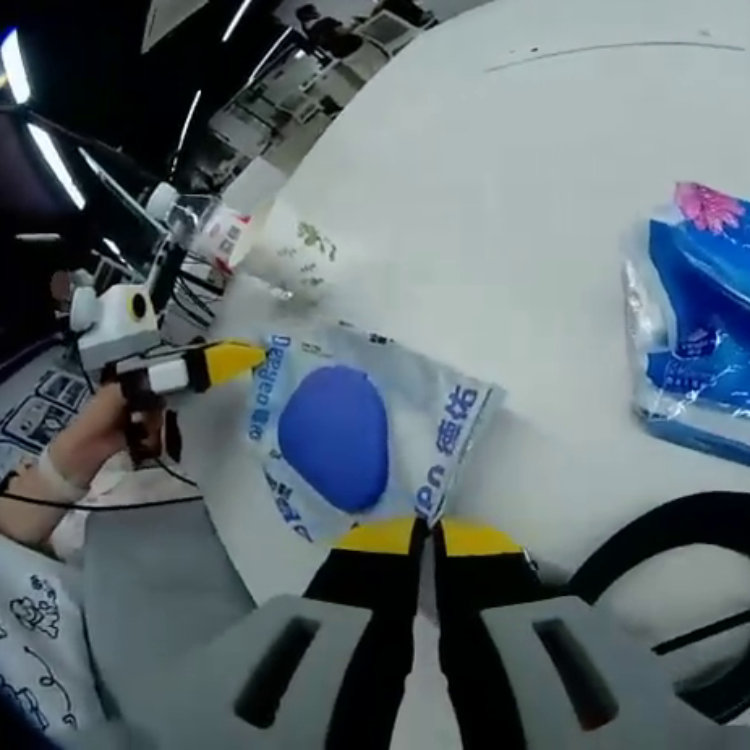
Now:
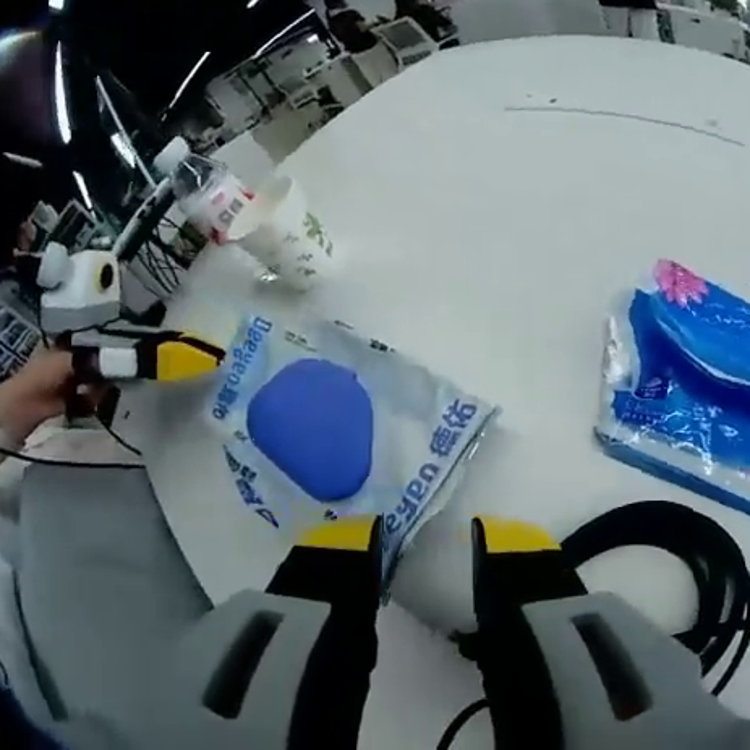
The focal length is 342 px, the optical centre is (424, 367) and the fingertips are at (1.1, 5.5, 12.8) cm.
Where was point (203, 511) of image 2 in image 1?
[252, 532]
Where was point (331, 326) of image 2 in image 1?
[337, 328]
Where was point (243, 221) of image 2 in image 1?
[242, 245]
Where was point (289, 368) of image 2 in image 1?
[308, 379]
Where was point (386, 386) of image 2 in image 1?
[392, 382]
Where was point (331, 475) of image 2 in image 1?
[352, 484]
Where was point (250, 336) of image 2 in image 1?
[272, 354]
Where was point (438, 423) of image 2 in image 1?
[441, 416]
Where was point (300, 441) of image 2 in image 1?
[319, 455]
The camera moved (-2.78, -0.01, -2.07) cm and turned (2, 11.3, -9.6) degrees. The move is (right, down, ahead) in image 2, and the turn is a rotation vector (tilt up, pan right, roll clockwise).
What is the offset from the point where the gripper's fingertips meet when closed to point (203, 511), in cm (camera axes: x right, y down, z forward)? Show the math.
Match in image 1: (252, 532)
Lens distortion: too large to triangulate
Estimated depth ≈ 20.8 cm
Right of the camera ≈ -17.2 cm
Down from the camera ≈ 11.2 cm
Offset = (right, down, depth) − fingertips = (-17.2, 11.2, 20.8) − (1.1, 5.5, 12.8) = (-18.3, 5.7, 8.0) cm
Between the fingers? no
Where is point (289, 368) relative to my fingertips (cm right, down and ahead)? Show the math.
Match in image 1: (308, 379)
Lens distortion: small
With the camera's turn undone = (308, 379) rotated by (-2, -11.3, 9.6) degrees = (225, 365)
Parallax in x = 225 − 289 = -64 px
Pixels from centre = 225 − 424 = -199 px
Depth = (focal length × move right − pixels from centre × move ahead) ÷ parallax = (342 × (-2.78) − (-199) × (-2.07)) ÷ (-64) = (-950.76 − 411.93) ÷ (-64) = -1362.69 ÷ (-64) = 21.3 cm
Right of the camera ≈ -8.9 cm
Down from the camera ≈ 0.1 cm
Offset = (right, down, depth) − fingertips = (-8.9, 0.1, 21.3) − (1.1, 5.5, 12.8) = (-10.0, -5.4, 8.5) cm
Between the fingers? no
